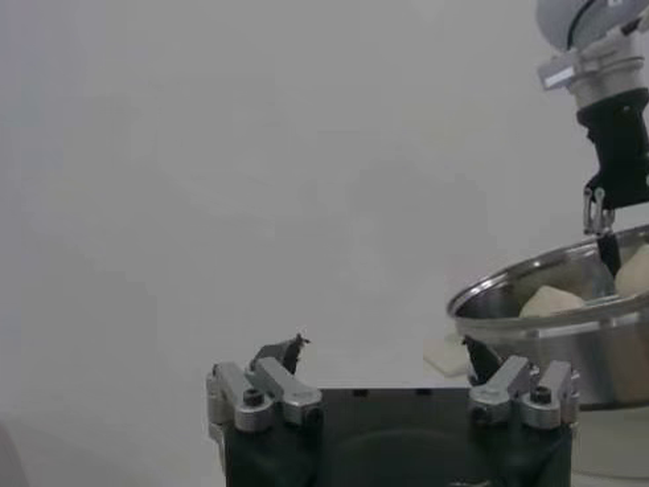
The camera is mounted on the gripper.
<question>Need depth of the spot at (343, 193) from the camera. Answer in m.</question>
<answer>~0.697 metres.</answer>
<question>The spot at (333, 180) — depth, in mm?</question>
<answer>~697 millimetres.</answer>
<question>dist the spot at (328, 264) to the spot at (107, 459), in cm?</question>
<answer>~44.7 centimetres.</answer>
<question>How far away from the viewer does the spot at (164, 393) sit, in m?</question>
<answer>~0.687 metres.</answer>
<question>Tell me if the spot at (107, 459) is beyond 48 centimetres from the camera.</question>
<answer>Yes.</answer>
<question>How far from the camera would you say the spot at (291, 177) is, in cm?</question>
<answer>~69.5 centimetres.</answer>
